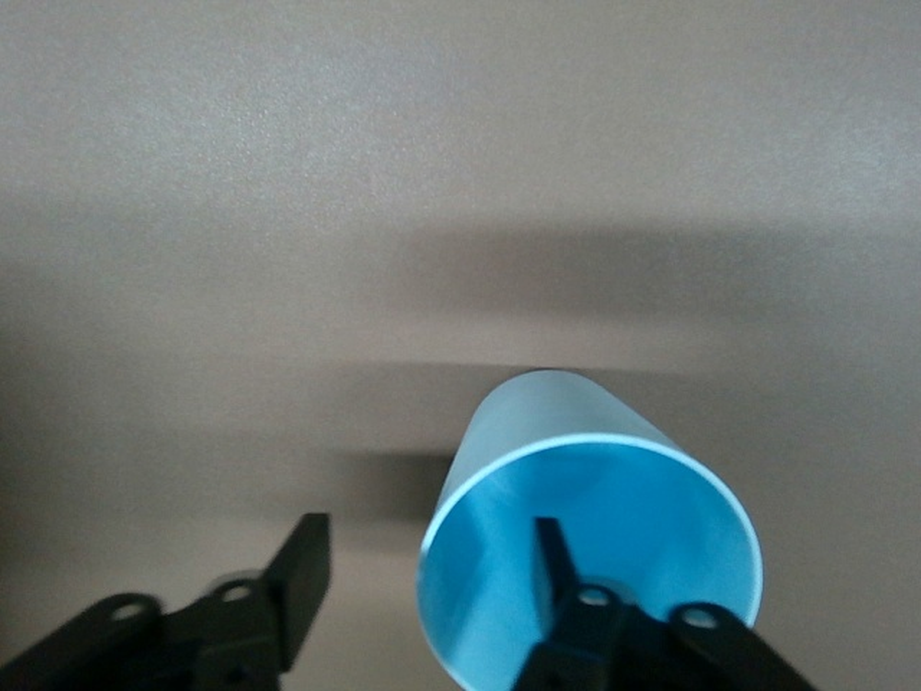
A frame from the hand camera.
You're looking through the wrist camera. How would you move to aim straight at the blue cup? Give it in centimeters. Answer: 6.9 centimeters right and 0.7 centimeters up, roughly.
Depth to the blue cup, please. Give it in centimeters. Answer: The camera is 16.8 centimeters from the blue cup.
